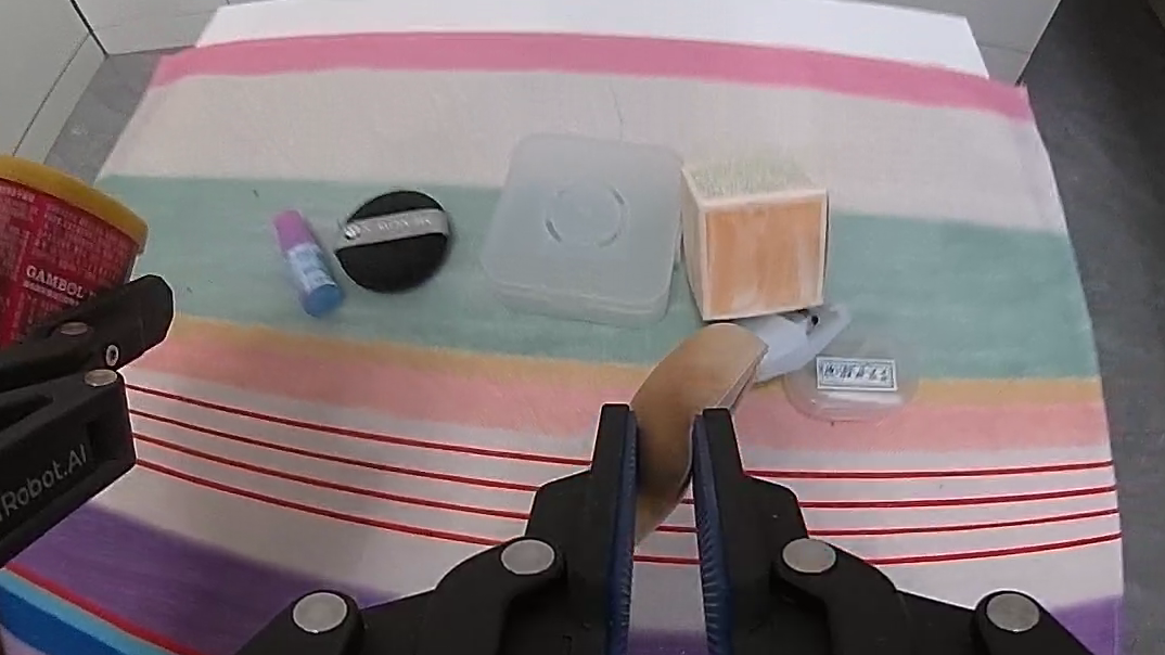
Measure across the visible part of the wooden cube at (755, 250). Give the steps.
True size: about 6.4 cm
Endpoints: (751, 157), (759, 314)
Apparent size = sqrt((759 - 751)^2 + (314 - 157)^2) = 157 px
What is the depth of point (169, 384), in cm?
26.4
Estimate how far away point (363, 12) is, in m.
0.392
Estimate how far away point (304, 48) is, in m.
0.377
